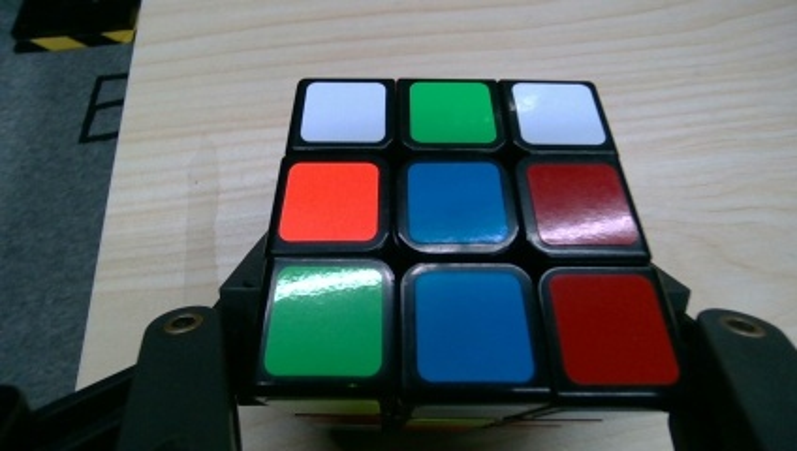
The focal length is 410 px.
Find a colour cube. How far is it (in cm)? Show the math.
Location: (467, 309)
Endpoints: (265, 252), (649, 252)
Size in the image = 649 − 265 = 384 px
Real size ≈ 6.1 cm
Distance = focal length × real size ÷ size in the image = 410 × 6.1 ÷ 384 = 6.5 cm
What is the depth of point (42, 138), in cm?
95.4
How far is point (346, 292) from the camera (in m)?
0.061
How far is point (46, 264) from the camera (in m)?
0.819
